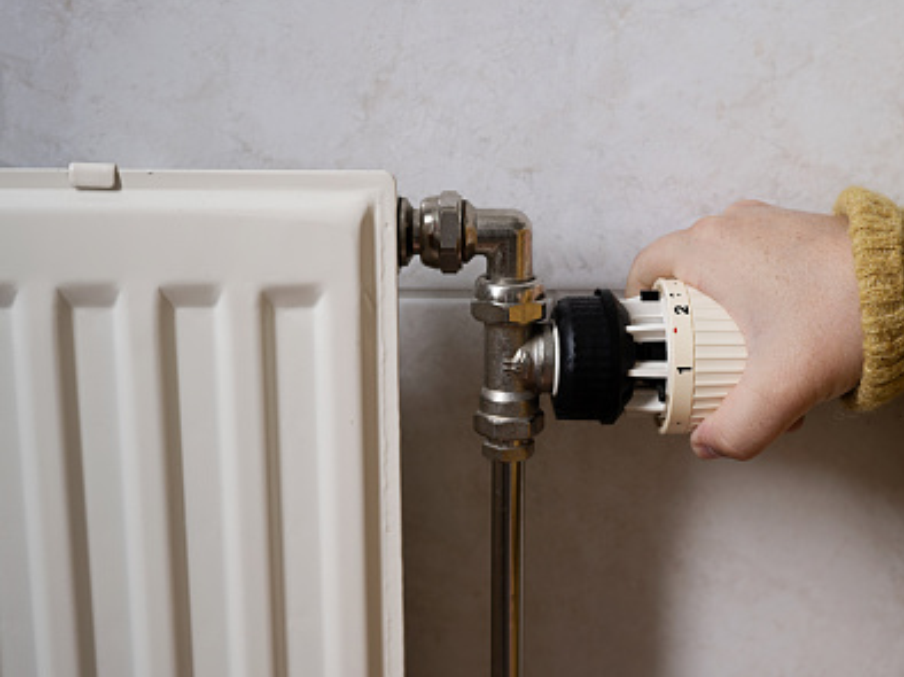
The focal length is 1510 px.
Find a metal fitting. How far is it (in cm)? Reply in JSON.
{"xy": [446, 232], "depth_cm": 54.7}
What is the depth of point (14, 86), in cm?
62.4
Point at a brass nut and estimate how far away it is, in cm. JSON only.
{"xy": [450, 232], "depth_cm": 54.8}
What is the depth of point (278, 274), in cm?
52.1
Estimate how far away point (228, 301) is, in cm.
52.2
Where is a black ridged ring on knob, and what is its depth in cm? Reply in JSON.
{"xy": [593, 359], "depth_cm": 54.7}
